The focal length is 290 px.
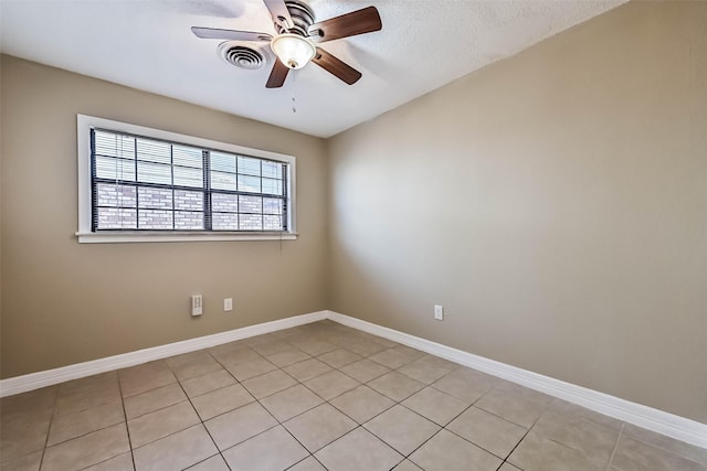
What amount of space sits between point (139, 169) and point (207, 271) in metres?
1.12

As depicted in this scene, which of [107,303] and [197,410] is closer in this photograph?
[197,410]

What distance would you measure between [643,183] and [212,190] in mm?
3436

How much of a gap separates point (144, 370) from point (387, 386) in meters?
2.03

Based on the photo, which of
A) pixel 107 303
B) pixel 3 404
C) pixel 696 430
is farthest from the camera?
pixel 107 303

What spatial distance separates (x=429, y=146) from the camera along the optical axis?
2.78 m

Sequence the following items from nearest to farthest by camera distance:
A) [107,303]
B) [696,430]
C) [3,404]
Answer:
1. [696,430]
2. [3,404]
3. [107,303]

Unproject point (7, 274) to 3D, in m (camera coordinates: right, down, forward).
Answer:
(-2.48, 0.28, 2.11)

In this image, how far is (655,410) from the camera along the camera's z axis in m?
1.67

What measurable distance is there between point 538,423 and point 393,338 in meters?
1.51

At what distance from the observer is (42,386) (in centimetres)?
219

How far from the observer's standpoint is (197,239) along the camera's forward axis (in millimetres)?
2922

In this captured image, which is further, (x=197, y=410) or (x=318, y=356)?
(x=318, y=356)

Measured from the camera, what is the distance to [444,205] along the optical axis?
2.66 m

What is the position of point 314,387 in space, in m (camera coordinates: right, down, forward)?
(-0.29, 1.13, 2.17)

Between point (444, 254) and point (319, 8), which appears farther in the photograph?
point (444, 254)

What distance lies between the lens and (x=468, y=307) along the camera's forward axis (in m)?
2.50

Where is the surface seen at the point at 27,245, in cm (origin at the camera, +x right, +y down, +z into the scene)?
(-241, 7, 217)

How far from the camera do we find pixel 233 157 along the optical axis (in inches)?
127

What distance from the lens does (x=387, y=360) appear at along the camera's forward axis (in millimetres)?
2645

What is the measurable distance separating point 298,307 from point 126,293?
69.5 inches

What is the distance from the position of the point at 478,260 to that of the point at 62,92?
358 centimetres

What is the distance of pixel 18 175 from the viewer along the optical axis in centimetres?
214
